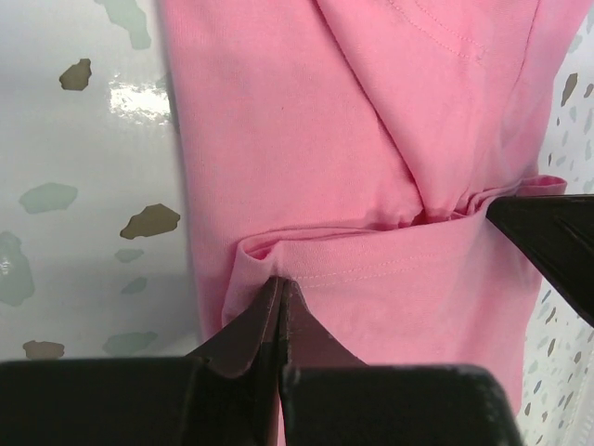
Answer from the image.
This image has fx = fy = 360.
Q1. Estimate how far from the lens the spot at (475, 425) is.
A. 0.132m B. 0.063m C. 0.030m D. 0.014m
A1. C

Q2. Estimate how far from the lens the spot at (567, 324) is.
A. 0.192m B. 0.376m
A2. B

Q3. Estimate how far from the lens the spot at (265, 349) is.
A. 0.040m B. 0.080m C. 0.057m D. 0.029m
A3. B

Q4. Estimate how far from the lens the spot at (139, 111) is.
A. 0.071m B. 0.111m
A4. B

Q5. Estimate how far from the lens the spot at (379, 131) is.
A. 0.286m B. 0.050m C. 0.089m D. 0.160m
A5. D

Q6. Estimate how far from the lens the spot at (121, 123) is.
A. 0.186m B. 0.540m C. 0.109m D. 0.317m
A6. C

